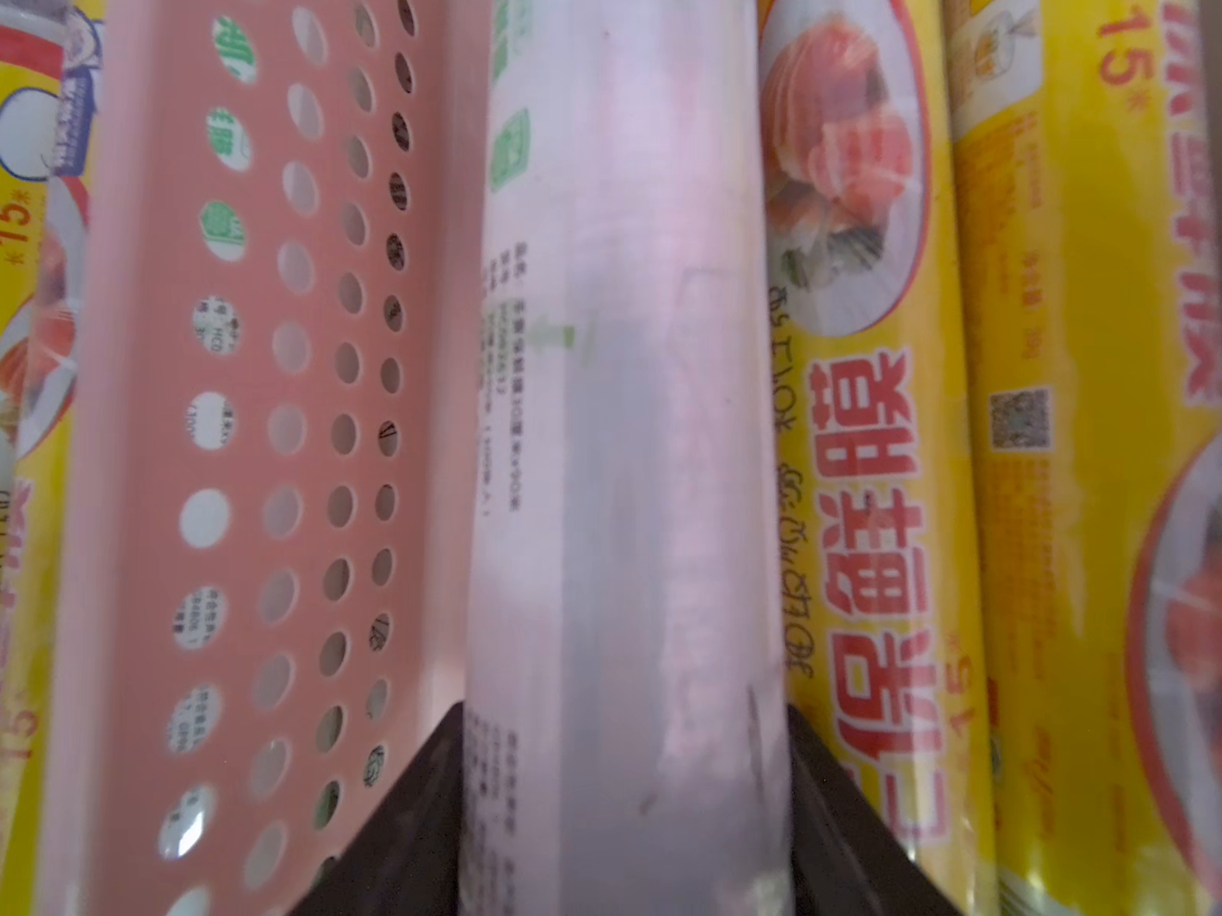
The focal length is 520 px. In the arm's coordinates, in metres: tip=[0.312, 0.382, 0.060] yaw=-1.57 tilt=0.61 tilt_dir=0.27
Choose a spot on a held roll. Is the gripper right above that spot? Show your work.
Held roll: pixel (620, 387)
Going straight down, the gripper lands at: (617, 741)
Error right in the picture ≈ 0.006 m
Error up in the picture ≈ 0.053 m
Picture right, in the arm's axes = (cos(yaw), sin(yaw)) = (cos(-1.57), sin(-1.57)) = (0.001, -1.000)
Picture up, in the arm's axes = (-sin(yaw), cos(yaw)) = (1.000, 0.001)
Move = error right × picture right + error up × picture up = 0.006 × (0.001, -1.000) + 0.053 × (1.000, 0.001) = (0.053, -0.006) m
Target = tip + move = (0.312, 0.382) + (0.053, -0.006) = (0.365, 0.376) m
Length of the move = √(0.053² + (-0.006)²) = 0.053 m
Lined up (within 0.02 m)? 0.053 ≥ 0.02, so no
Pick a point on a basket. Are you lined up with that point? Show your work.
Basket: pixel (146, 510)
Going straight down, the gripper lands at: (617, 741)
Error right in the picture ≈ -0.069 m
Error up in the picture ≈ 0.038 m
Picture right, in the arm's axes = (cos(yaw), sin(yaw)) = (cos(-1.57), sin(-1.57)) = (0.001, -1.000)
Picture up, in the arm's axes = (-sin(yaw), cos(yaw)) = (1.000, 0.001)
Move = error right × picture right + error up × picture up = -0.069 × (0.001, -1.000) + 0.038 × (1.000, 0.001) = (0.038, 0.069) m
Target = tip + move = (0.312, 0.382) + (0.038, 0.069) = (0.350, 0.451) m
Length of the move = √(0.038² + 0.069²) = 0.079 m
Lined up (within 0.02 m)? 0.079 ≥ 0.02, so no
